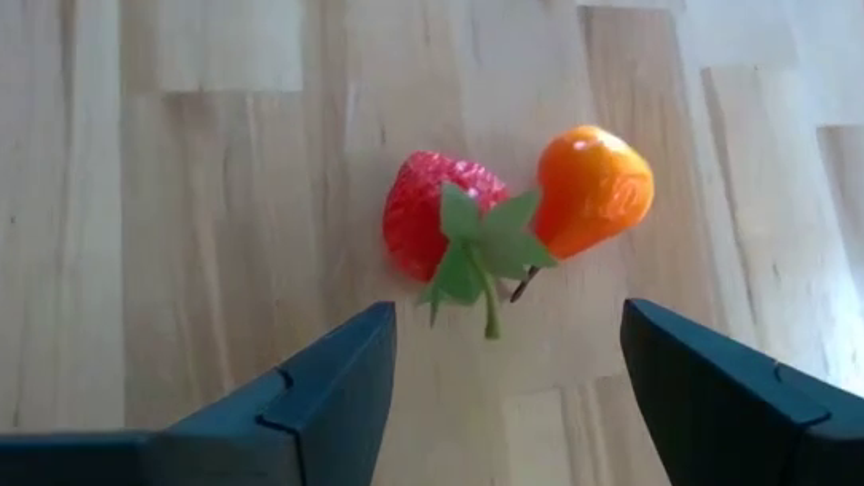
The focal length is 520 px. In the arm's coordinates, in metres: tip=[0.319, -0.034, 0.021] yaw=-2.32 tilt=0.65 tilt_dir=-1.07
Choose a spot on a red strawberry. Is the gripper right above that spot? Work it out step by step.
Red strawberry: pixel (435, 212)
Going straight down, the gripper lands at: (480, 325)
Offset right in the image: about -0.018 m
Offset up in the image: about 0.023 m
Image right, in the arm's axes = (cos(yaw), sin(yaw)) = (cos(-2.32), sin(-2.32)) = (-0.681, -0.732)
Image up, in the arm's axes = (-sin(yaw), cos(yaw)) = (0.732, -0.681)
Move = offset right * image right + offset up * image up = -0.018 * (-0.681, -0.732) + 0.023 * (0.732, -0.681) = (0.029, -0.002) m
Goal = tip + move = (0.319, -0.034) + (0.029, -0.002) = (0.348, -0.036) m
Length of the move = sqrt(0.029^2 + (-0.002)^2) = 0.029 m
Lined up (within 0.02 m)? 0.029 >= 0.02, so no
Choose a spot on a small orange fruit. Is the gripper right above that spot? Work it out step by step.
Small orange fruit: pixel (595, 188)
Going straight down, the gripper lands at: (480, 325)
Offset right in the image: about 0.023 m
Offset up in the image: about 0.032 m
Image right, in the arm's axes = (cos(yaw), sin(yaw)) = (cos(-2.32), sin(-2.32)) = (-0.681, -0.732)
Image up, in the arm's axes = (-sin(yaw), cos(yaw)) = (0.732, -0.681)
Move = offset right * image right + offset up * image up = 0.023 * (-0.681, -0.732) + 0.032 * (0.732, -0.681) = (0.008, -0.039) m
Goal = tip + move = (0.319, -0.034) + (0.008, -0.039) = (0.327, -0.073) m
Length of the move = sqrt(0.008^2 + (-0.039)^2) = 0.040 m
Lined up (within 0.02 m)? 0.040 >= 0.02, so no
